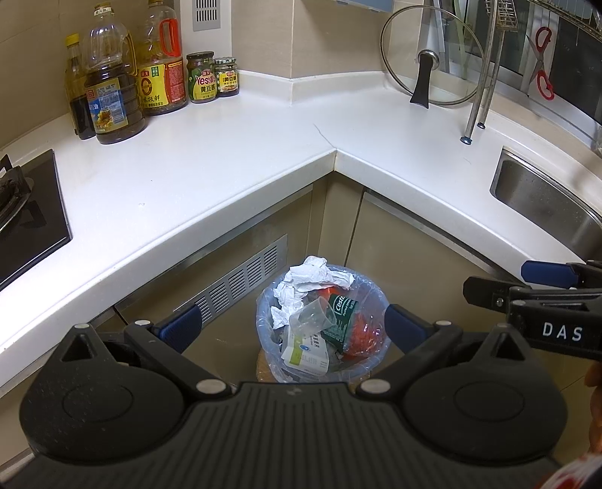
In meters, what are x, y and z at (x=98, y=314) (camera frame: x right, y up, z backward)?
(-0.201, -0.079, -0.230)

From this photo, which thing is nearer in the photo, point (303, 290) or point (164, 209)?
point (164, 209)

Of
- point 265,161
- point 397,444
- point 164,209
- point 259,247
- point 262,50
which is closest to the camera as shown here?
point 397,444

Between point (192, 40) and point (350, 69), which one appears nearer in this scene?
point (192, 40)

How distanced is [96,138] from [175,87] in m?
0.209

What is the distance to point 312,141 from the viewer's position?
0.430m

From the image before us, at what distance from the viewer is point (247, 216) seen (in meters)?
0.337

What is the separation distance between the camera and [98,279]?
218 mm

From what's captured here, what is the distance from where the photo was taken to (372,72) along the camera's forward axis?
73.8 cm

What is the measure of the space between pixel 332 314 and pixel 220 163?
1.000ft

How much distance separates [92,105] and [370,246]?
58.6cm

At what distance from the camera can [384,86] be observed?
81.0 cm

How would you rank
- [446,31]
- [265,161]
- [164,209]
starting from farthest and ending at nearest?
[446,31]
[265,161]
[164,209]

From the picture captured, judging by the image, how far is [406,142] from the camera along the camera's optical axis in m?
0.466

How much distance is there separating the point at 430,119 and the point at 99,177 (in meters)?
0.728

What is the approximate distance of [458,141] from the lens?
0.521 metres

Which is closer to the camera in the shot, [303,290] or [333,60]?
[303,290]

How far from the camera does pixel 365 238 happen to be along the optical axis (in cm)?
49.5

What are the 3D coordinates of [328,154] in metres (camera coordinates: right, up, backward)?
(0.052, 0.125, -0.403)

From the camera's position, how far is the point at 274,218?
42.3 cm

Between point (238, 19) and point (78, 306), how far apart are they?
2.330 feet

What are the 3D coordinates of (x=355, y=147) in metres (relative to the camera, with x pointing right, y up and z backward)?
(0.100, 0.146, -0.427)
